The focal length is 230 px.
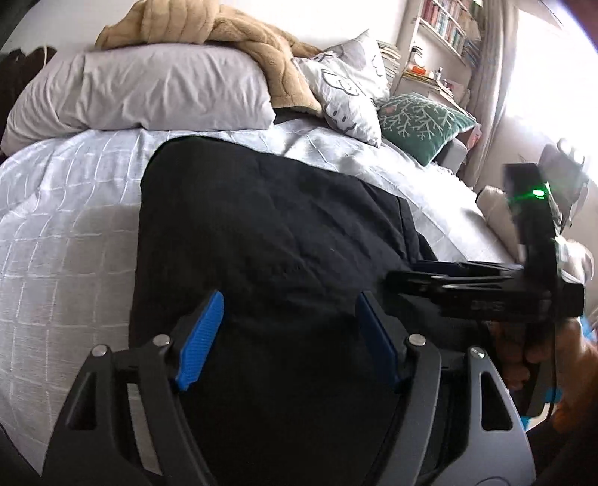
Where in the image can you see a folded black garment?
(262, 243)

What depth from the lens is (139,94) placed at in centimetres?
33.3

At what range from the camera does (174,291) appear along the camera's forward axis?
0.11 meters

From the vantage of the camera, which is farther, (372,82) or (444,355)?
(372,82)

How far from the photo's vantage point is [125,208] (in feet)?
0.86

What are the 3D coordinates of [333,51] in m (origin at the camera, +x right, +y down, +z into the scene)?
(0.166, -0.746, 0.669)

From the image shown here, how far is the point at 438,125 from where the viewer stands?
2.056 ft

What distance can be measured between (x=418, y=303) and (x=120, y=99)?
59.9 centimetres

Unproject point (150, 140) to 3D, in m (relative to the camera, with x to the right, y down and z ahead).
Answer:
(-0.288, -0.203, 0.374)

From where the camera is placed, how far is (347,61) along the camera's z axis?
66.9 cm

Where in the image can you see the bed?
(67, 232)

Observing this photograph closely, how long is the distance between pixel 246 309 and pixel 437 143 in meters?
0.83

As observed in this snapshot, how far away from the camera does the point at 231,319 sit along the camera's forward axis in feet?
0.36

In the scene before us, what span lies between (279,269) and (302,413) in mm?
78

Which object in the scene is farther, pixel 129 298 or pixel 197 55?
pixel 197 55

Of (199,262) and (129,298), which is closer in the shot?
(199,262)

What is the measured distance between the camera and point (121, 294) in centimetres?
18.5

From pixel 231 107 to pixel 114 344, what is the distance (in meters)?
0.47

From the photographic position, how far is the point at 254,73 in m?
0.43
